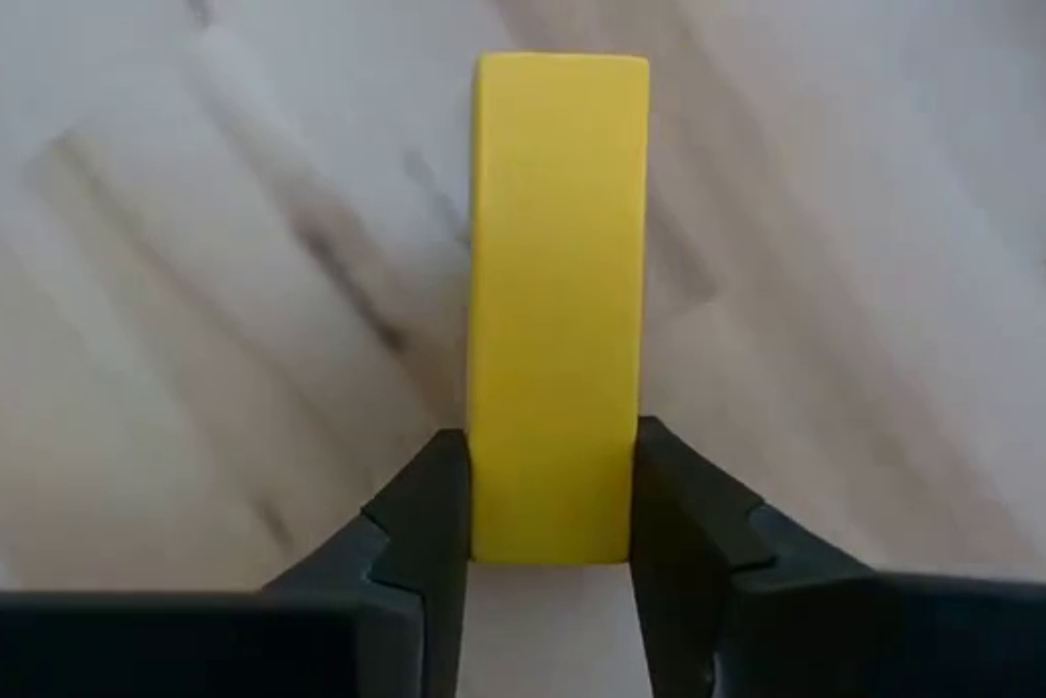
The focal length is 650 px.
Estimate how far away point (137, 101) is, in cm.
10.6
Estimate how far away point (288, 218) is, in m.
0.11
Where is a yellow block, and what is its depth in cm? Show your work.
Position in the image: (560, 137)
Edge pixels: (546, 561), (563, 54)
Apparent size = sqrt((563 - 546)^2 + (561 - 54)^2) = 507 px
True size ≈ 6.9 cm
Distance from the camera = focal length * true size / apparent size = 650 * 6.9 / 507 = 8.8 cm
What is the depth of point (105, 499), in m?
0.11
